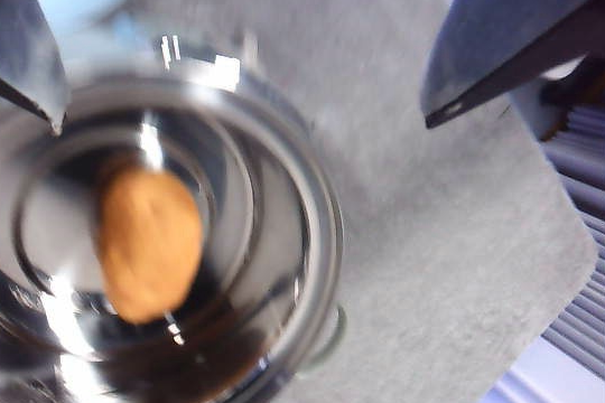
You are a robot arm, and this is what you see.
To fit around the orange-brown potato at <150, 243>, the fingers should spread 6 cm.
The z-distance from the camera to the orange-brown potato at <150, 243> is 28 cm.
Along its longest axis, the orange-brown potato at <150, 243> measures 9 cm.
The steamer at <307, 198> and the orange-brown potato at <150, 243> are 9 cm apart.
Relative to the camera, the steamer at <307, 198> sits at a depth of 29 cm.
